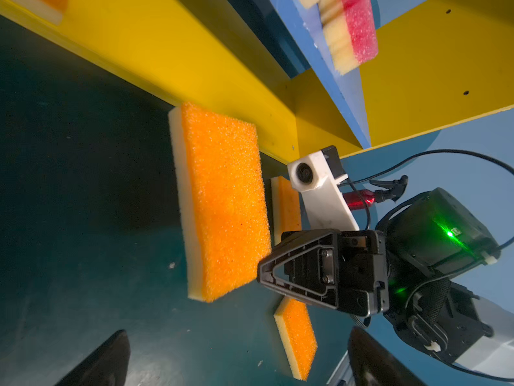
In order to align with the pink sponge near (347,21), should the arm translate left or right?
I'm going with right.
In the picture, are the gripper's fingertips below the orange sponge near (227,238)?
Yes.
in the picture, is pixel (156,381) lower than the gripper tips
Yes.
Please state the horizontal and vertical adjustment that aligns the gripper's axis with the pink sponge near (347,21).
Move 0.104 metres right and 0.143 metres up.
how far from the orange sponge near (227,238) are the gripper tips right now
It measures 0.064 metres.
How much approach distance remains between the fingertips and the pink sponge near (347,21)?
It's 0.189 metres.
